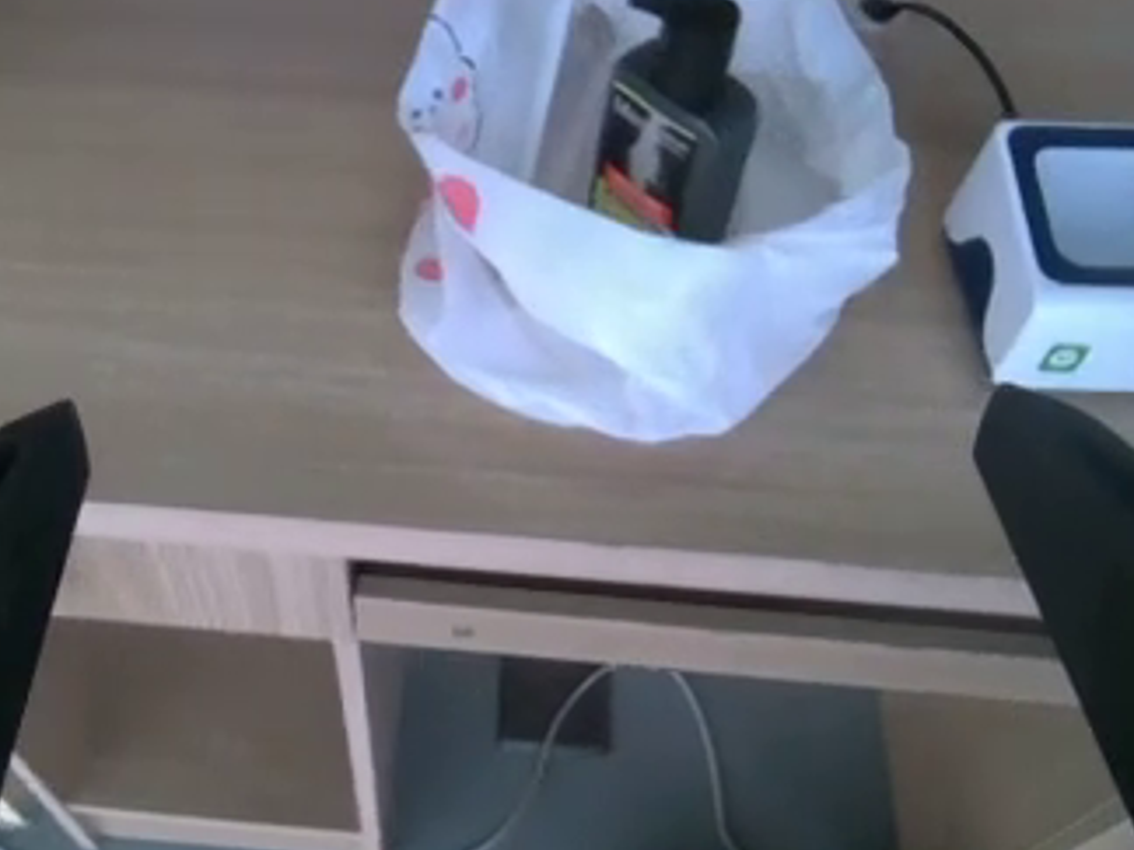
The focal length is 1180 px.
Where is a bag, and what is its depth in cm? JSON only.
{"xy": [649, 323], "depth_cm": 43.6}
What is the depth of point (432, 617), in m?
0.566
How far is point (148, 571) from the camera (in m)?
0.545
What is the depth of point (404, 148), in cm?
59.2
